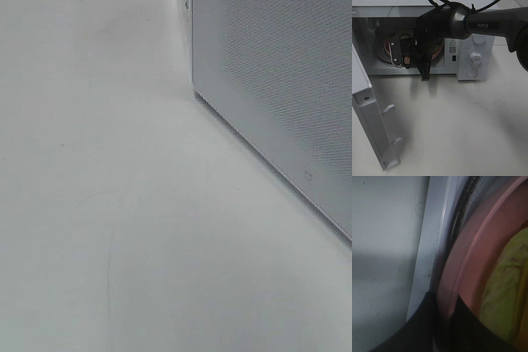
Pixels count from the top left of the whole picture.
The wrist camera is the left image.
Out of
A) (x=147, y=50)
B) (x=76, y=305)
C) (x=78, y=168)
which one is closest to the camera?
(x=76, y=305)

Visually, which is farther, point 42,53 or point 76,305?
point 42,53

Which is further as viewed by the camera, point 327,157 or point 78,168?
point 78,168

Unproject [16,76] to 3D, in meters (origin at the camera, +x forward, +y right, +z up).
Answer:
(0.577, -0.179, 0.112)

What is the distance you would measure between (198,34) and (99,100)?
0.13 m

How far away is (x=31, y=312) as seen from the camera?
37.8 cm

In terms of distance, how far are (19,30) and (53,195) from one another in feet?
0.94

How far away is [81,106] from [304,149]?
0.24 meters

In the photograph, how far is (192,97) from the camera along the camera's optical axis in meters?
0.54

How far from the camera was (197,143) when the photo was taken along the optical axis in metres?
0.49

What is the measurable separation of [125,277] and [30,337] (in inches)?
3.14

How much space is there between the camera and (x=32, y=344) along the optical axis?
0.36 meters

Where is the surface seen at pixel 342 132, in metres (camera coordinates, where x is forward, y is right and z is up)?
(0.358, 0.118, 0.031)

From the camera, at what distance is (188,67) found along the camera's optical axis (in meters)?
0.57

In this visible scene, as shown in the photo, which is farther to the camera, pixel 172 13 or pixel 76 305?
pixel 172 13

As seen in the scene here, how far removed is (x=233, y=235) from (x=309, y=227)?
6.3cm

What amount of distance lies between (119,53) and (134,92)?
7.6cm

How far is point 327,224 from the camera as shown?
1.374 feet

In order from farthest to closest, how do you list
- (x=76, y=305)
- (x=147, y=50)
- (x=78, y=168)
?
(x=147, y=50) → (x=78, y=168) → (x=76, y=305)

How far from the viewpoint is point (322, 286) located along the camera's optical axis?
14.95 inches

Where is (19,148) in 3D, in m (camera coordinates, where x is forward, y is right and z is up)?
(0.498, -0.153, 0.027)

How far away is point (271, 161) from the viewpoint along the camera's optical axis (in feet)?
1.52

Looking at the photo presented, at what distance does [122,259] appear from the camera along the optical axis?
405 mm
